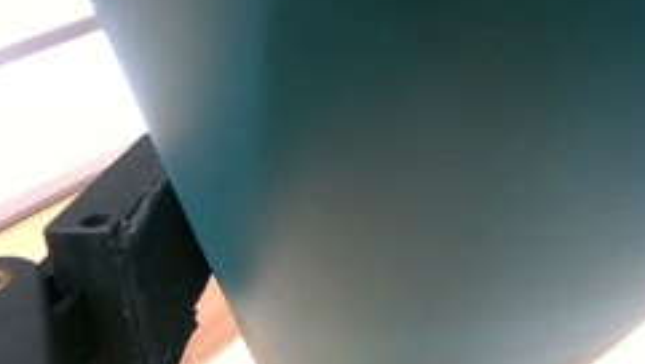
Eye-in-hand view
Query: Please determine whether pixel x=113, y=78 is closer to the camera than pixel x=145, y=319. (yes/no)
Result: No
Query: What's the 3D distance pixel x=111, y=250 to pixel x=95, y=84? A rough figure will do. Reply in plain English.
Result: ~0.22 m
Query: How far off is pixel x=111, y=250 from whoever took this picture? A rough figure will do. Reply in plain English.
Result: 0.08 m or so.
